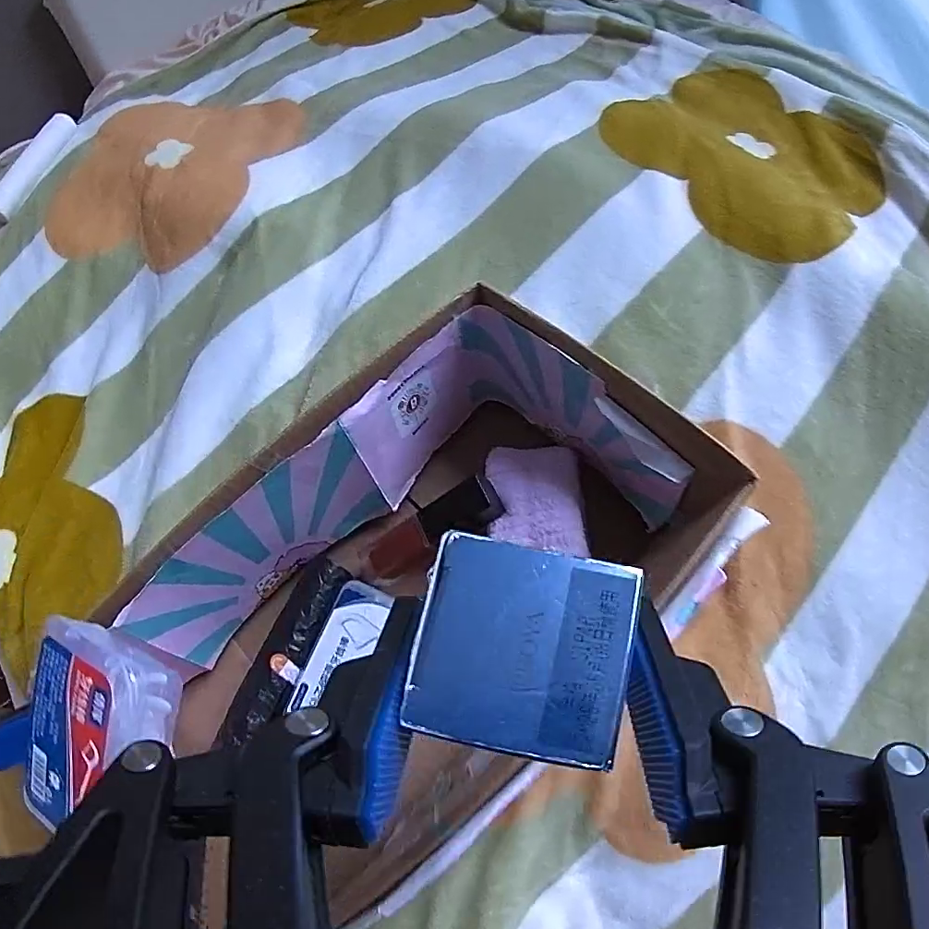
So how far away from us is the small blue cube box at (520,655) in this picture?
9.2 cm
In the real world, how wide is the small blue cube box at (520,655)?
3.7 cm
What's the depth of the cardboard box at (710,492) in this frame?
24.6 cm
